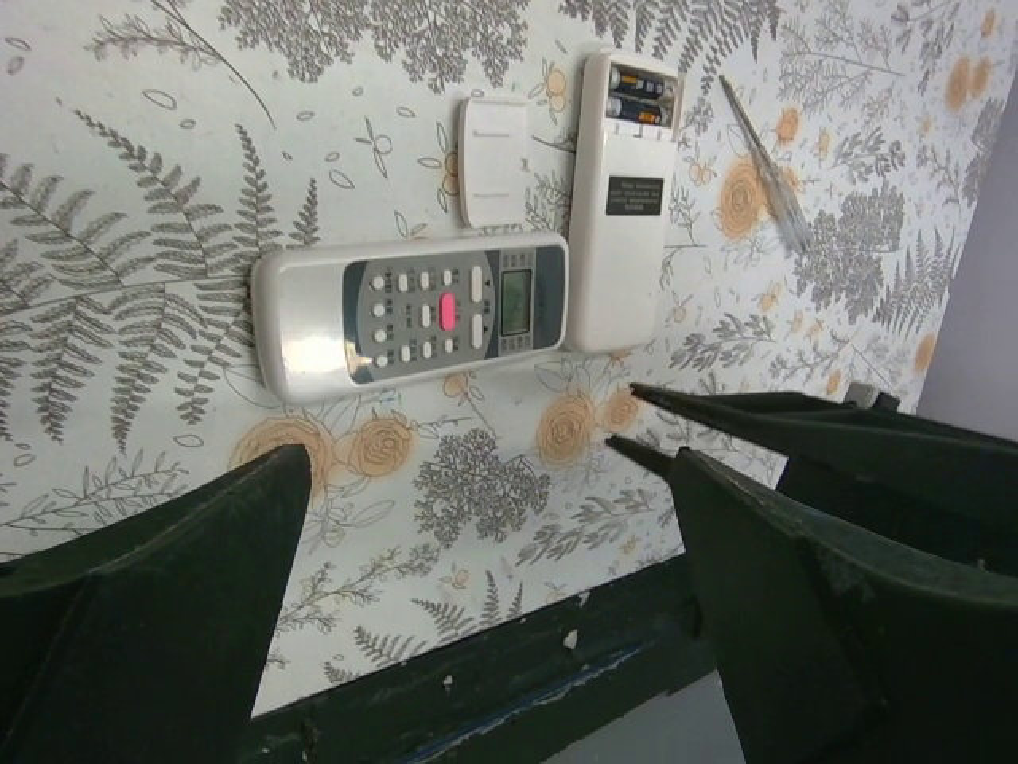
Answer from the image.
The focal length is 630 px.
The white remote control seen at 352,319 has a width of 5.2 centimetres.
